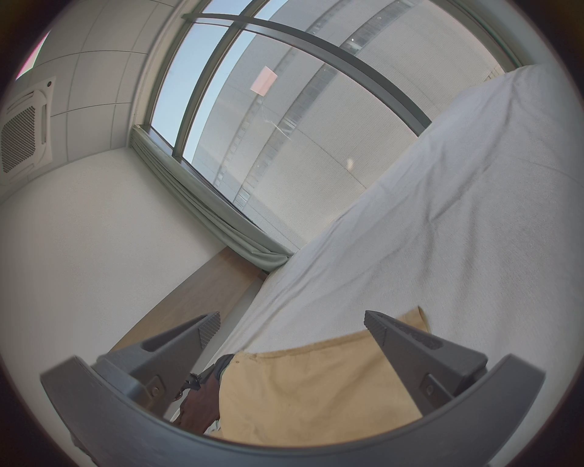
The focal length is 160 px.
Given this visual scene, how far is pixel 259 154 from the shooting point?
1132mm

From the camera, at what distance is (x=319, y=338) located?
272 millimetres

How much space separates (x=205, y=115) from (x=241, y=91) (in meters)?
0.437

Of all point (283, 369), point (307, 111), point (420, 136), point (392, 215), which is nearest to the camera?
point (283, 369)

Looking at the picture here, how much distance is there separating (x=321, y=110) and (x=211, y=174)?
3.645 ft

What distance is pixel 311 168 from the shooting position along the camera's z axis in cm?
105.4

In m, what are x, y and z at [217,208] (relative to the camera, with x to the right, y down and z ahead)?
(-0.604, -0.216, 1.220)

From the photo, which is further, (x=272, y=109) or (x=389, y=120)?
(x=272, y=109)

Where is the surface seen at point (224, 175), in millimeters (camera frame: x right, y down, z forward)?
(-606, -535, 1322)

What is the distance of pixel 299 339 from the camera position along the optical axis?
12.68 inches

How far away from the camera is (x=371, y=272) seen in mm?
301

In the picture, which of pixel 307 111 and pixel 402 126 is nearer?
pixel 402 126

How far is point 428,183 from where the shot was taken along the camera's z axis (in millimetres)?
309

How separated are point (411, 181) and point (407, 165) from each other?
185 mm

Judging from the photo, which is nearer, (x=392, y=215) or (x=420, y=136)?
(x=392, y=215)

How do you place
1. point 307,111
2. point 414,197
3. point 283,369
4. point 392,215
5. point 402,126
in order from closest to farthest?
point 283,369 < point 414,197 < point 392,215 < point 402,126 < point 307,111

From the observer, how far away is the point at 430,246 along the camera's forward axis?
202mm

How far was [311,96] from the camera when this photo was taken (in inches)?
32.44

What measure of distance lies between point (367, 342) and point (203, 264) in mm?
1274

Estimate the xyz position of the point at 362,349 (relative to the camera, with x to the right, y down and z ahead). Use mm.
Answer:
(98, 156, 173)

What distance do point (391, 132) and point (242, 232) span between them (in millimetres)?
1285

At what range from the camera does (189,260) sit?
110.5cm

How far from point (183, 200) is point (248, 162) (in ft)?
2.356
